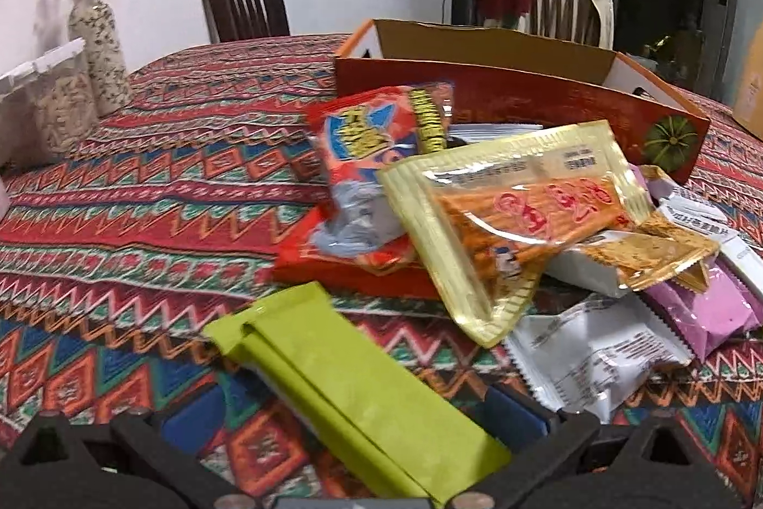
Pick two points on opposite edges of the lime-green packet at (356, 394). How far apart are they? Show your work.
Real size: about 4.1 cm
Endpoints: (318, 439), (390, 356)
Size in pixels = sqrt((390 - 318)^2 + (439 - 356)^2) = 110 px
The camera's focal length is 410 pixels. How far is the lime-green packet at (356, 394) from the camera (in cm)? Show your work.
Depth = focal length * real size / size in pixels = 410 * 4.1 / 110 = 15.3 cm
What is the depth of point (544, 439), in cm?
7.9
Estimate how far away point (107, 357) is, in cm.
17.7
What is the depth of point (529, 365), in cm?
16.3
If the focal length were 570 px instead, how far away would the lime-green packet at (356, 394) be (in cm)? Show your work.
Depth = focal length * real size / size in pixels = 570 * 4.1 / 110 = 21.2 cm
